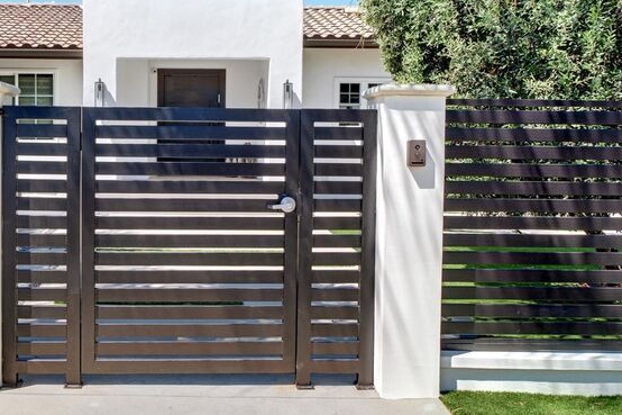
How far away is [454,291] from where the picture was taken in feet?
16.2

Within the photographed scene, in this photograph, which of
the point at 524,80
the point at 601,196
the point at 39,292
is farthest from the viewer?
the point at 524,80

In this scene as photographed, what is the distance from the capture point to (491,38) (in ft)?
25.8

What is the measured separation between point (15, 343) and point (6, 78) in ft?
41.1

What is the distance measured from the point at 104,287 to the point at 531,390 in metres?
3.30

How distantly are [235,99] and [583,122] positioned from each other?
430 inches

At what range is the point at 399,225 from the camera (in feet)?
15.0

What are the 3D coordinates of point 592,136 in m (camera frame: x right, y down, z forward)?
(2.02, -0.54, 4.94)

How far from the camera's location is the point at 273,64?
531 inches

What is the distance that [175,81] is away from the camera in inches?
579

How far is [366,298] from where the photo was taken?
15.5ft

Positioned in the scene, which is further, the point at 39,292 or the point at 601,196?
the point at 601,196

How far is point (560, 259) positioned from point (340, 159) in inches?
72.7

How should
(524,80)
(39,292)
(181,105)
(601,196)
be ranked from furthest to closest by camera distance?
(181,105) → (524,80) → (601,196) → (39,292)

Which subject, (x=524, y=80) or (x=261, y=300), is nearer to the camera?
(x=261, y=300)

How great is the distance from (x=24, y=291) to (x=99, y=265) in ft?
1.93

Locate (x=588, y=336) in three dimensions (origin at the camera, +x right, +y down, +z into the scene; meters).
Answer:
(2.03, 0.95, 5.17)

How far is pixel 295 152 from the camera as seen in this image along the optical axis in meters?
4.51

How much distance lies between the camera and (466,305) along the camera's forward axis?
496 centimetres

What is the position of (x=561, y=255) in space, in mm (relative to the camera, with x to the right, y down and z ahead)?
(1831, 343, 5075)

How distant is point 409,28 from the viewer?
870 cm

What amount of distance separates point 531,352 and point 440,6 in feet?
15.5

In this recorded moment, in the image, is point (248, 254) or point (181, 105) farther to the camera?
point (181, 105)
